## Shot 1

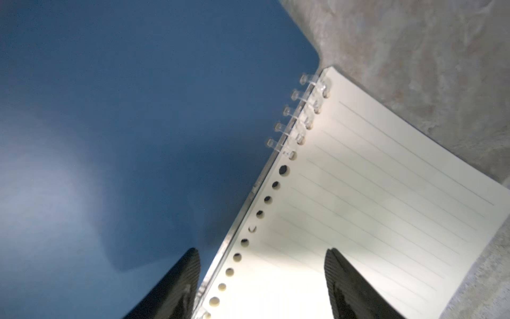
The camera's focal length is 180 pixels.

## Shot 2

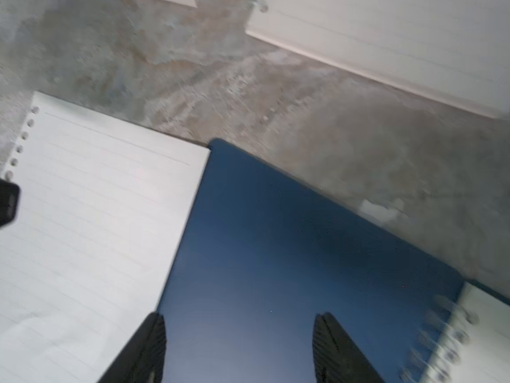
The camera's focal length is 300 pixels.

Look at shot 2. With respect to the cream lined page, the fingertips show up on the right side of the frame.
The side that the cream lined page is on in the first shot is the right.
